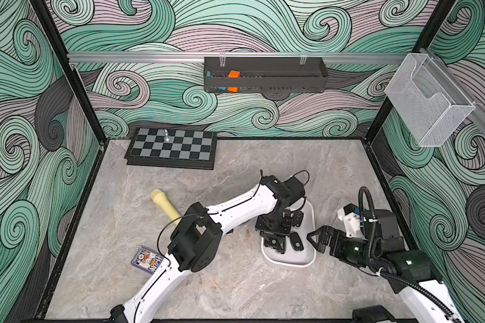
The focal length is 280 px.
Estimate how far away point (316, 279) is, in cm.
85.6
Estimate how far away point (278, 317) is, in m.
0.793
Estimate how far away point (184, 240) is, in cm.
60.3
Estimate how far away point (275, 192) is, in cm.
69.2
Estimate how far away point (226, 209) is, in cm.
60.5
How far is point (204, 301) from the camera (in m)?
0.812
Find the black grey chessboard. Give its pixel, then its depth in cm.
(149, 146), 115.5 cm
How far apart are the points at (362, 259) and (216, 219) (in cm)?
33.9
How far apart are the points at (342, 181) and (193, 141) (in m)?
0.613
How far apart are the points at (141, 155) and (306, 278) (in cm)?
74.2
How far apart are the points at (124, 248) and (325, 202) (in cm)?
71.9
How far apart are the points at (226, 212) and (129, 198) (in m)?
0.563
